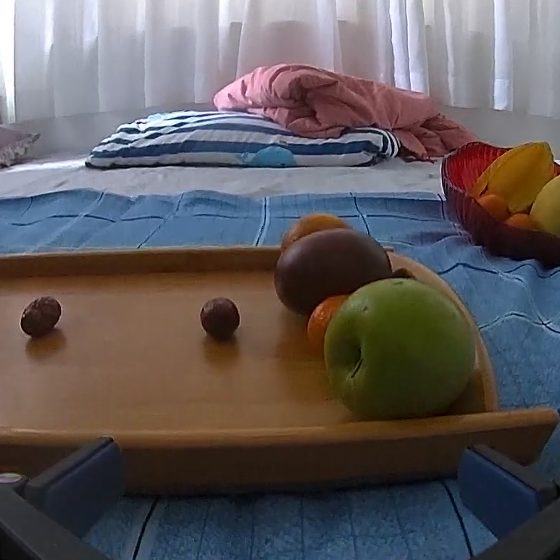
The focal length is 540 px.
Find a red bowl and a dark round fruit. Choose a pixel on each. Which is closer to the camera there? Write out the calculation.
Red bowl: at (532, 240), depth ~ 47.2 cm
Dark round fruit: at (332, 269), depth ~ 28.7 cm
Comparison: 28.7 < 47.2
Closer to the camera: dark round fruit
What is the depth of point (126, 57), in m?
1.583
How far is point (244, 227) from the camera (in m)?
0.557
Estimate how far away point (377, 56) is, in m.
1.596
